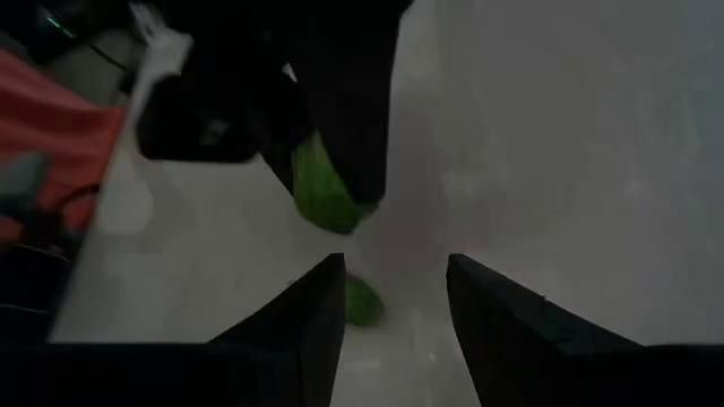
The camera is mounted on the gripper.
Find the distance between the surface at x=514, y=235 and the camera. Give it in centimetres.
I'd estimate 16.2 cm.
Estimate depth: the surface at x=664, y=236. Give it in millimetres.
The camera is 139 mm from the surface at x=664, y=236.
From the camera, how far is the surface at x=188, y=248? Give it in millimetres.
Close to 238 mm.
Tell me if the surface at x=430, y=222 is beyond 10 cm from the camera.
Yes.
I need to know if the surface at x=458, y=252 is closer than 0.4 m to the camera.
Yes.
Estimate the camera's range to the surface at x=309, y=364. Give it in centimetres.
Its depth is about 6.4 cm.
